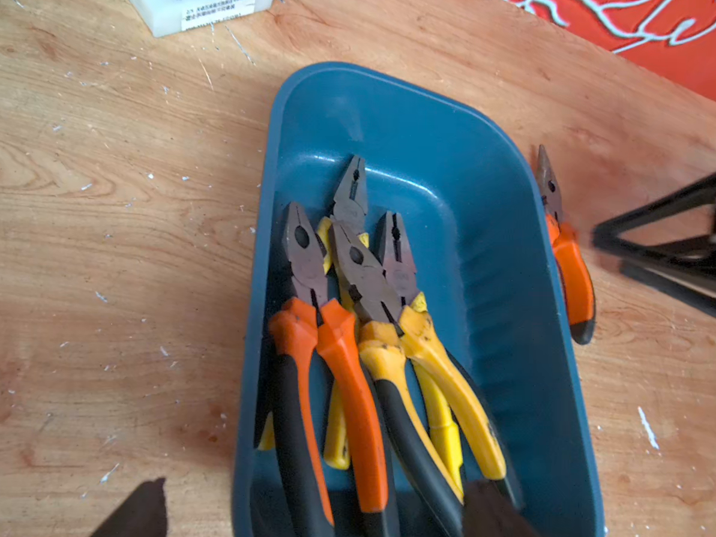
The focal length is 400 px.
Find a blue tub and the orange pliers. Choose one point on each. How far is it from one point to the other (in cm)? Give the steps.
Blue tub: at (448, 173), depth ≈ 27.2 cm
Orange pliers: at (572, 268), depth ≈ 30.4 cm
Gap in the image plane ≈ 12.1 cm
Depth gap = 30.4 - 27.2 = 3.2 cm
Distance = sqrt(gap in the image plane^2 + depth gap^2) = sqrt(12.1^2 + 3.2^2) = 12.5 cm
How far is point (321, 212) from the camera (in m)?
0.26
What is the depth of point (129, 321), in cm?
19.8
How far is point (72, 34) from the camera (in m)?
0.24
